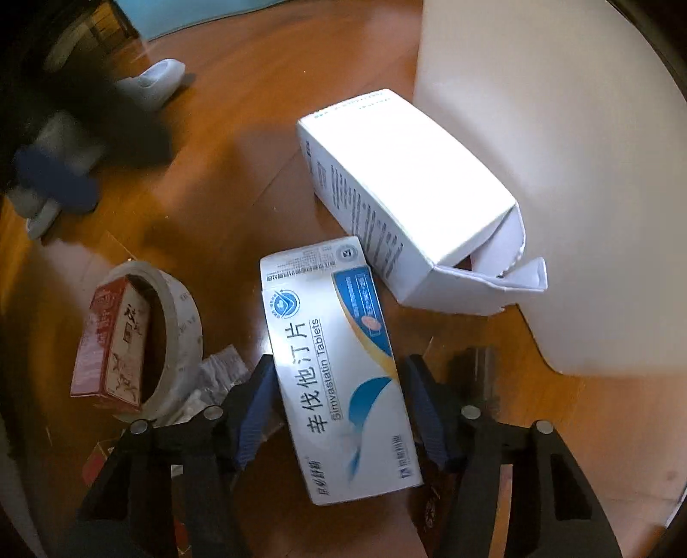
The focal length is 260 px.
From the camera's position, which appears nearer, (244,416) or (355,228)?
(244,416)

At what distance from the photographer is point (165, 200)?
0.165m

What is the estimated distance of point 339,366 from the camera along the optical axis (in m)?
0.108

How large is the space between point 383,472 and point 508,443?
57 mm

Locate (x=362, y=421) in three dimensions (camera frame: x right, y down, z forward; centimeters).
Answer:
(0.9, 5.4, 10.2)

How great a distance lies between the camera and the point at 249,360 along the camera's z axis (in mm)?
136

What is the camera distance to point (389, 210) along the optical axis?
8.5 centimetres

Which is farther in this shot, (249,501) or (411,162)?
(249,501)

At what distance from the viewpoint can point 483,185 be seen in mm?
87

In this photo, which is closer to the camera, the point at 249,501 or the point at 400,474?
the point at 400,474

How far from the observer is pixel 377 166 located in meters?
0.089

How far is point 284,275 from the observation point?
4.75 inches

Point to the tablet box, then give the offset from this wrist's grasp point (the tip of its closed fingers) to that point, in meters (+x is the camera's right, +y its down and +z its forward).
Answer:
(339, 368), offset (-0.002, -0.005, -0.021)

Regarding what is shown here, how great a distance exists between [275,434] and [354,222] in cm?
11.8

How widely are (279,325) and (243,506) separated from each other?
0.398ft

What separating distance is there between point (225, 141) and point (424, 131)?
0.165m

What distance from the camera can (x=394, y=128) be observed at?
0.309 feet

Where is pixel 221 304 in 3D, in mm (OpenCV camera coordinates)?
(-70, 7, 144)

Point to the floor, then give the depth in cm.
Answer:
(223, 189), 16.4 cm
